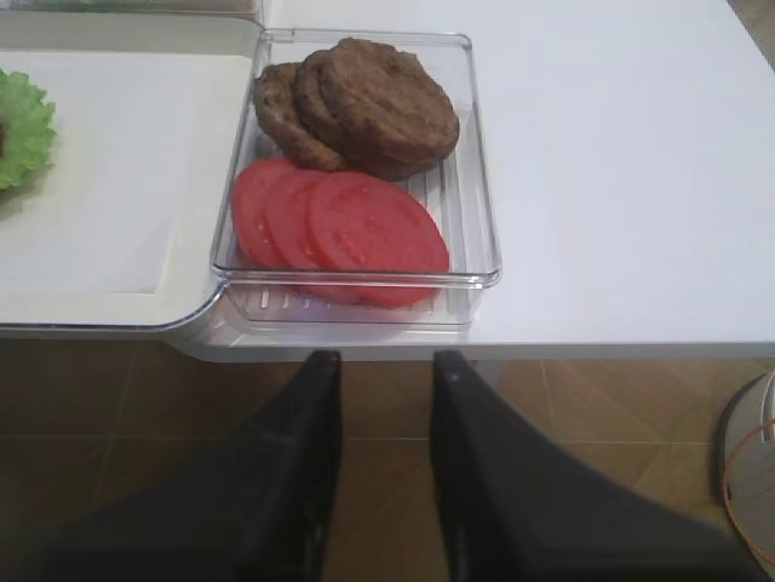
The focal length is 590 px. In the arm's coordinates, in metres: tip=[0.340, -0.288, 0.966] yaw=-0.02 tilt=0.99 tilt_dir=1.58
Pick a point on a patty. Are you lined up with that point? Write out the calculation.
Patty: at (273, 91)
Where the gripper would land if lowered straight down: (401, 543)
Error right in the picture ≈ -0.068 m
Error up in the picture ≈ 0.220 m
Picture right, in the arm's axes = (cos(yaw), sin(yaw)) = (cos(-0.02), sin(-0.02)) = (1.000, -0.020)
Picture up, in the arm's axes = (-sin(yaw), cos(yaw)) = (0.020, 1.000)
Move = error right × picture right + error up × picture up = -0.068 × (1.000, -0.020) + 0.220 × (0.020, 1.000) = (-0.064, 0.221) m
Target = tip + move = (0.340, -0.288) + (-0.064, 0.221) = (0.276, -0.067) m
Length of the move = √((-0.064)² + 0.221²) = 0.230 m
Lined up (within 0.02 m)? 0.230 ≥ 0.02, so no
